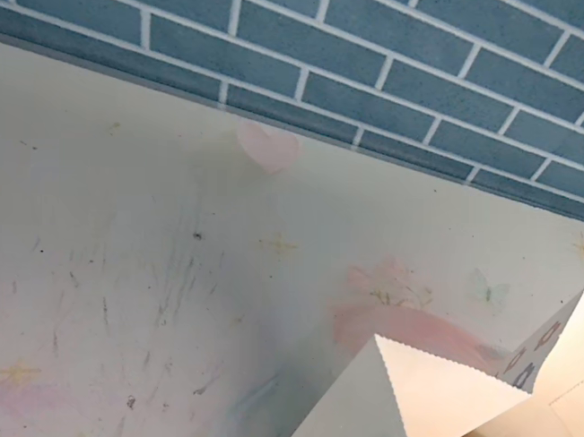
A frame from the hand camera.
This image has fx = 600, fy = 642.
| distance camera to the surface at (52, 46) | 23.0 inches |
| the surface at (472, 416) depth value | 8.5 inches |
| the surface at (21, 432) depth (from camera) | 15.6 inches |
| more distant: the surface at (92, 310) or the surface at (456, 401) | the surface at (92, 310) |
